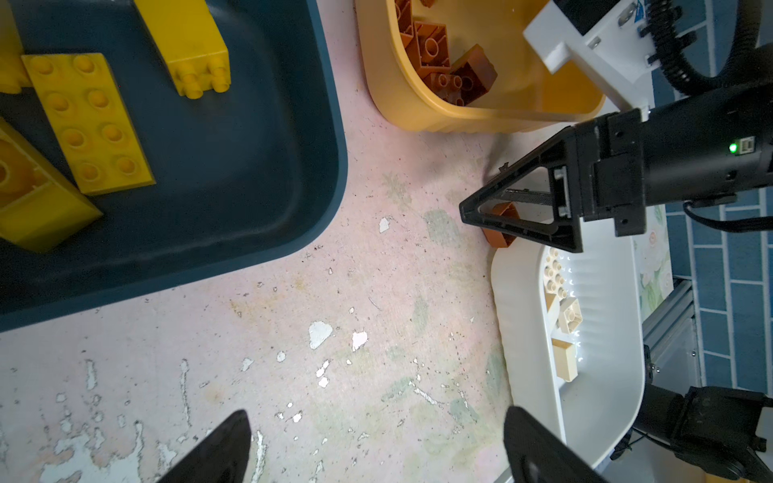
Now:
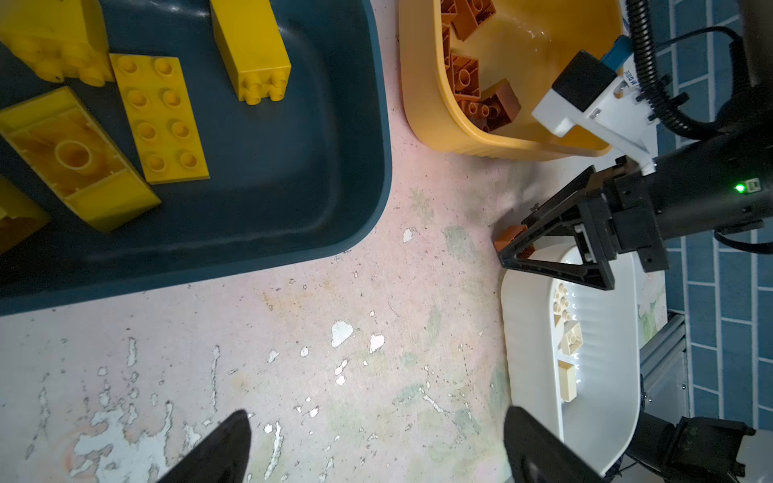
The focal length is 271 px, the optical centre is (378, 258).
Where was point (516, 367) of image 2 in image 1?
[512, 351]
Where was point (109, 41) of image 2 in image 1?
[23, 42]
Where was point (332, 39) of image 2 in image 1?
[275, 17]
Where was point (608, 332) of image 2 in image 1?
[608, 306]
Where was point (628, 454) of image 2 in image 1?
[635, 429]
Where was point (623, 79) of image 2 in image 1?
moved
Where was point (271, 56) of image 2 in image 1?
[203, 41]
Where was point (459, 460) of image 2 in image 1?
[458, 450]
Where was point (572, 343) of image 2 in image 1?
[571, 321]
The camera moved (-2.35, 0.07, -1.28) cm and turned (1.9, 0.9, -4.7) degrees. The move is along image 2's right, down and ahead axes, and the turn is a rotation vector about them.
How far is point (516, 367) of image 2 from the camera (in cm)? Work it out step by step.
Same point in image 1: (512, 351)
Lens distortion: small
Corrected for the turn = (512, 351) rotated by (-1.9, -0.9, 4.7) degrees = (500, 371)
Shift in x = 500 − 516 = -16 px
Pixels from centre = 500 − 378 = 122 px
Depth = (focal length × move right − pixels from centre × move ahead) ÷ shift = (271 × (-2.35) − 122 × (-1.28)) ÷ (-16) = (-636.85 − (-156.16)) ÷ (-16) = -480.69 ÷ (-16) = 30.0 cm
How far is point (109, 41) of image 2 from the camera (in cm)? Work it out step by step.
Same point in image 1: (23, 42)
Lens distortion: small, but non-square pixels can throw off triangulation
Depth ≈ 15.1 cm
